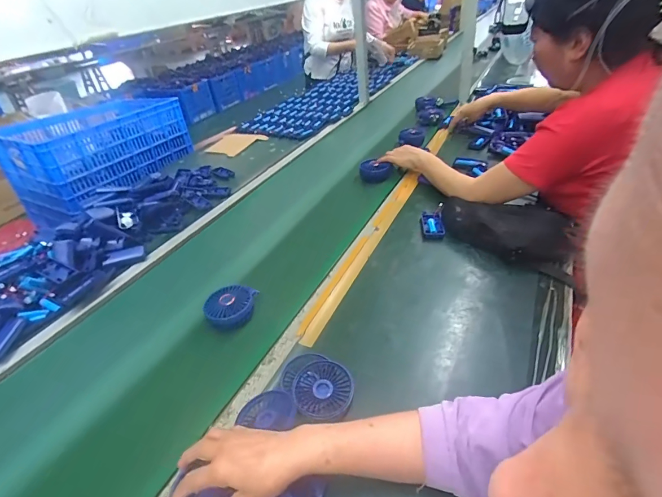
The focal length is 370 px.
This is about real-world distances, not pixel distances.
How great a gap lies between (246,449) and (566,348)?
498 mm

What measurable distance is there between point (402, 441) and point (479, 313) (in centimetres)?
31.4

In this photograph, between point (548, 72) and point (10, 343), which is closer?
point (10, 343)

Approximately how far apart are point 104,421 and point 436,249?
0.70m

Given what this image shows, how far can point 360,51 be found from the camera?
1669 millimetres

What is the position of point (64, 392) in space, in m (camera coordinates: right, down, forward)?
(-0.436, 0.234, 0.597)

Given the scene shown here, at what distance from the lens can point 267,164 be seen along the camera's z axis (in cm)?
119.3

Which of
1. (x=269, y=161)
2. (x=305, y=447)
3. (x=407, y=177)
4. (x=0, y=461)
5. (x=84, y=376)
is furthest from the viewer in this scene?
(x=269, y=161)

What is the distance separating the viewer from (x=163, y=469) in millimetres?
625

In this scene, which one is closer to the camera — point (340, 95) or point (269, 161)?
point (269, 161)

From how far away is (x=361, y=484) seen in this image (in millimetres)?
436

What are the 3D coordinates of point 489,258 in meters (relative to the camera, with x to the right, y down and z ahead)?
(0.325, 0.021, 0.749)

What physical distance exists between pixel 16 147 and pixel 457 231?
1.46 meters

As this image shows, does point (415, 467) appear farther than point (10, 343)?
No

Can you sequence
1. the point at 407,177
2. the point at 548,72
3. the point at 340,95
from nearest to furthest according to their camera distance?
the point at 548,72 < the point at 407,177 < the point at 340,95

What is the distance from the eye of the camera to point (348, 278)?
0.73 m

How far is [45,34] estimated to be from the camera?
10.44 inches

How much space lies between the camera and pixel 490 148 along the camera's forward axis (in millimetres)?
1102

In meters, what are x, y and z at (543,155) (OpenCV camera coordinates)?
(0.416, -0.183, 0.714)

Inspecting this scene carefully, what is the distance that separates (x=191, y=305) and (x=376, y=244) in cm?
42.5

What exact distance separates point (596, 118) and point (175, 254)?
2.900ft

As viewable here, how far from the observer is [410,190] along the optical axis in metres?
0.96

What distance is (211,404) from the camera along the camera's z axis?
0.72 meters
